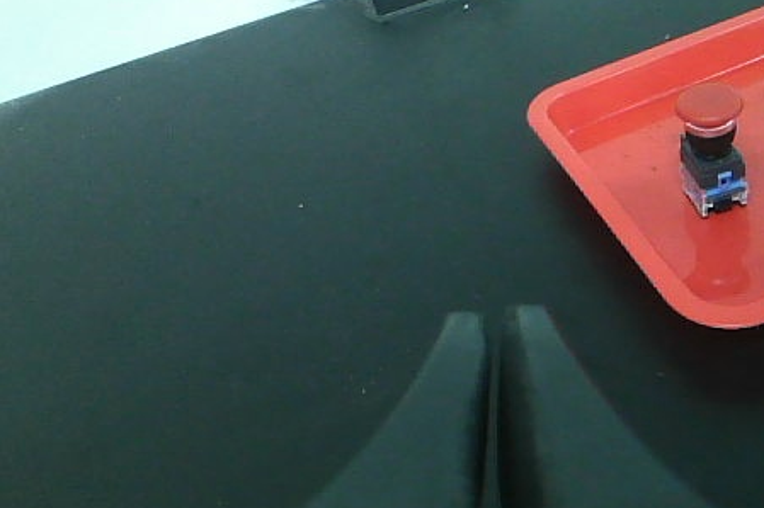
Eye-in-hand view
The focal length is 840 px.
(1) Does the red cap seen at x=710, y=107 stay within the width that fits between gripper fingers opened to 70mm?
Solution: yes
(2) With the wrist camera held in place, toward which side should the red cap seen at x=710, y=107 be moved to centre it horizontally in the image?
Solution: left
